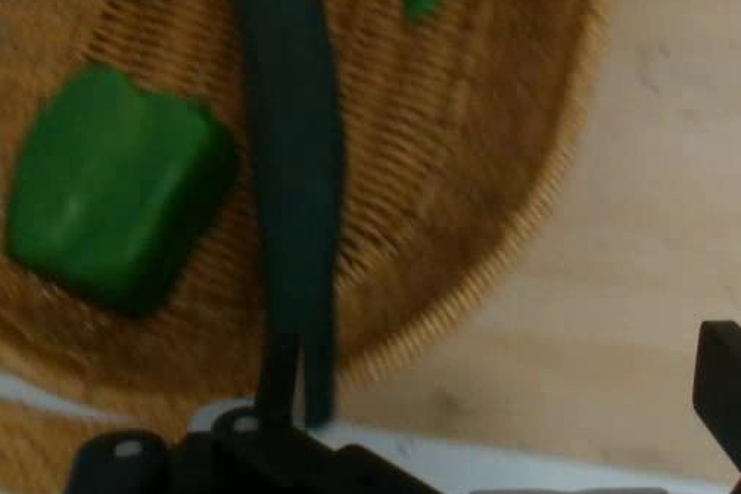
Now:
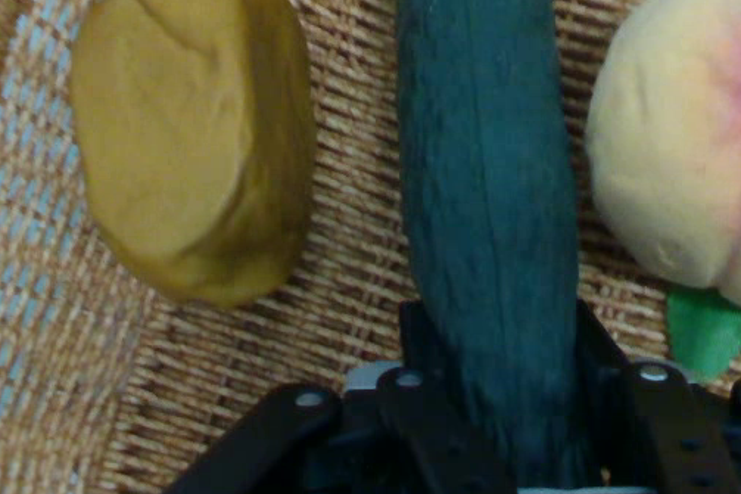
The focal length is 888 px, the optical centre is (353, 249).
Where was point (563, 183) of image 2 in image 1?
out of view
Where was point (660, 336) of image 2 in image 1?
out of view
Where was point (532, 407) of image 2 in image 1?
out of view
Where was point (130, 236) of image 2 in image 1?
out of view
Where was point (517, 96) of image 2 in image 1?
out of view
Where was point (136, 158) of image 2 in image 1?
out of view
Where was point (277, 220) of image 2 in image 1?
out of view
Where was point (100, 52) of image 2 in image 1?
out of view
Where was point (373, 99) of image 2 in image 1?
out of view
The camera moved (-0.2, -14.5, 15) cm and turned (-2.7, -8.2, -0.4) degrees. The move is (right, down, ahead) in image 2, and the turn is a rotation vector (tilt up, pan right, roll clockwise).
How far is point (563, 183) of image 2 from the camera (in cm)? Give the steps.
In image 1: out of view, so can't triangulate
Depth ≈ 17.7 cm
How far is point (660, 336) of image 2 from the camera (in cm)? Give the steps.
In image 1: out of view, so can't triangulate
Depth ≈ 21.9 cm
